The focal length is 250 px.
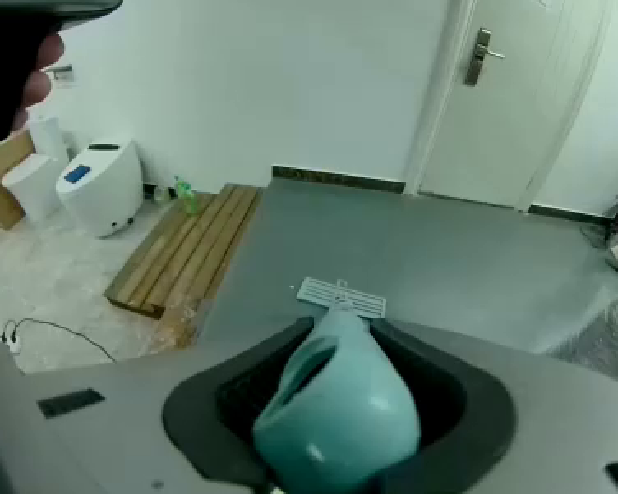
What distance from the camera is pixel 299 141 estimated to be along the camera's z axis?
1.617 metres

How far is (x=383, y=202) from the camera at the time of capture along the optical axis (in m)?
1.706

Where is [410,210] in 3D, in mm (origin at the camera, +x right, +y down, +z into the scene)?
(719, -243, 1662)

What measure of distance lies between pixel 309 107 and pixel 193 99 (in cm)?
83.6

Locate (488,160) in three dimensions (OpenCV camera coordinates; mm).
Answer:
(1359, -616, 1503)

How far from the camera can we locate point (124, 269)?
4.720 ft

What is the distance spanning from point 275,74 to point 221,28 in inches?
17.98

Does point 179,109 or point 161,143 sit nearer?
point 179,109

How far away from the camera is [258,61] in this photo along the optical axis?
1257 millimetres

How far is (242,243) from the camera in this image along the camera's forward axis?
1363mm

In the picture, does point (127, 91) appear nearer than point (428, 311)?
No

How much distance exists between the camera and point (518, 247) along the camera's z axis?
144.8 centimetres

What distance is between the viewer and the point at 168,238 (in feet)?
5.350

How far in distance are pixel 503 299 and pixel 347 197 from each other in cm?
118.5

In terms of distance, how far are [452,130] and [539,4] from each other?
1.070 meters

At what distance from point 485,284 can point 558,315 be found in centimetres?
52.6

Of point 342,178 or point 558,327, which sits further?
point 342,178

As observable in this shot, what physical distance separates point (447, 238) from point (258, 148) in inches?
57.50

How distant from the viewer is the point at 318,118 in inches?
58.44

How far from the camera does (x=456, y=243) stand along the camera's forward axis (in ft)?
4.779

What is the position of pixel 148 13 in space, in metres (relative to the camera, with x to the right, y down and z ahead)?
(-1.129, -1.441, 1.060)
